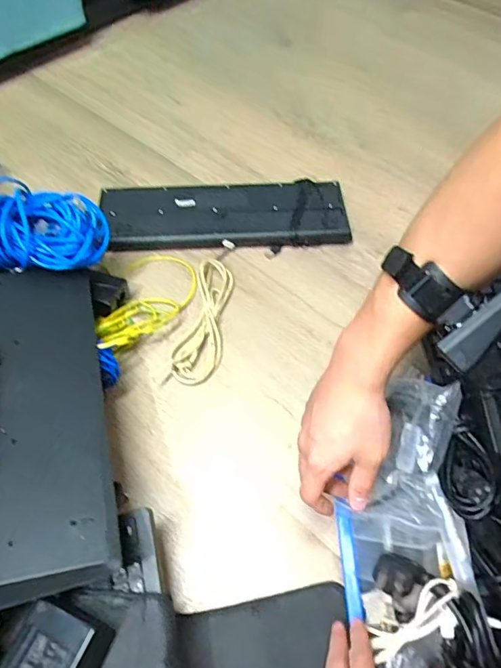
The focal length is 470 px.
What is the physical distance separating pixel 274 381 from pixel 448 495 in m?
0.290

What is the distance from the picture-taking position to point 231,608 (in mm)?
524

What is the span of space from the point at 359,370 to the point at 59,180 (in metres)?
0.740

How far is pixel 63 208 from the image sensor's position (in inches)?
25.92

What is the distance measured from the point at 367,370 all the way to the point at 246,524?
1.013ft

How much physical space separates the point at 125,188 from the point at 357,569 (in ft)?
2.333

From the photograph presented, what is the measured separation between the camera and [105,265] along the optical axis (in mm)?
784

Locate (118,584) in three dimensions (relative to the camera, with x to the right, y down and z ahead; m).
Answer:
(-0.132, 0.249, 0.472)

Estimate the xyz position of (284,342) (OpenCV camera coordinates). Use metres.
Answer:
(0.051, 0.013, 0.714)

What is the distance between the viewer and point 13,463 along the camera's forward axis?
486 mm

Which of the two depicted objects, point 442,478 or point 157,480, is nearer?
point 442,478

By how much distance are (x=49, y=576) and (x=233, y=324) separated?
0.412 m

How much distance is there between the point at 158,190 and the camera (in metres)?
0.854

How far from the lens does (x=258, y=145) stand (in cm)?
93.3

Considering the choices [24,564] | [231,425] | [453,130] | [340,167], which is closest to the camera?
[24,564]

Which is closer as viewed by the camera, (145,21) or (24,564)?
(24,564)

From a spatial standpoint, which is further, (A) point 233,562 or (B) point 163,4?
(B) point 163,4

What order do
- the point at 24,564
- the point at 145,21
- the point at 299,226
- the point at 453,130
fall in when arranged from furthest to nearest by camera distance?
1. the point at 145,21
2. the point at 453,130
3. the point at 299,226
4. the point at 24,564

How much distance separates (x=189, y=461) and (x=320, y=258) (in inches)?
15.84

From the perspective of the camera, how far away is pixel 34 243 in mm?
649

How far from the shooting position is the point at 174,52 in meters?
1.108

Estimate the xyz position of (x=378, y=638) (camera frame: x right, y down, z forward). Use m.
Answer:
(0.116, 0.276, 0.430)

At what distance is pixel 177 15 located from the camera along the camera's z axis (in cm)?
119.2
